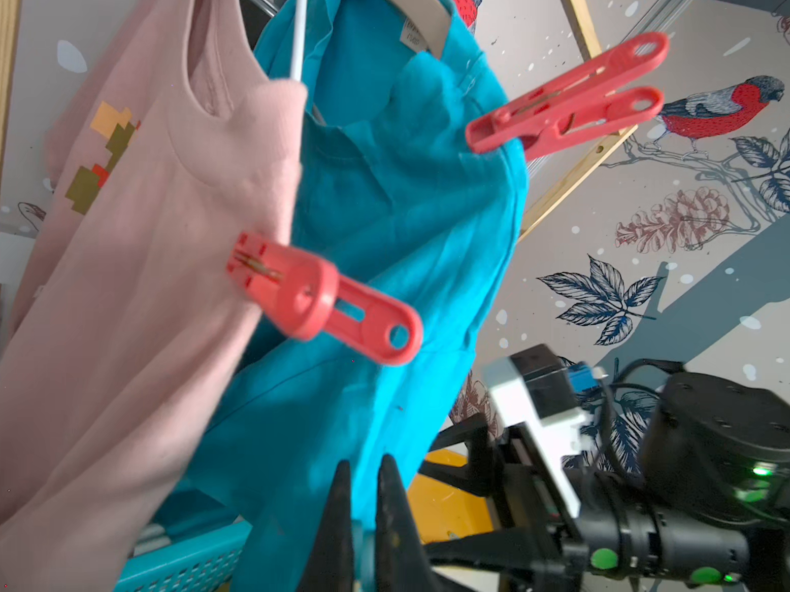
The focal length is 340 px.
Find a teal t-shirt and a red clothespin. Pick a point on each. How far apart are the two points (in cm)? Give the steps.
Teal t-shirt: at (410, 208), depth ≈ 14.0 cm
Red clothespin: at (573, 108), depth ≈ 10.5 cm
Difference in the image plane ≈ 5.0 cm
Depth difference = 14.0 - 10.5 = 3.5 cm
Straight-line distance = √(difference in the image plane² + depth difference²) = √(5.0² + 3.5²) = 6.1 cm
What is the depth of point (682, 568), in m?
0.191
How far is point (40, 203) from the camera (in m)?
0.508
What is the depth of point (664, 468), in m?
0.201
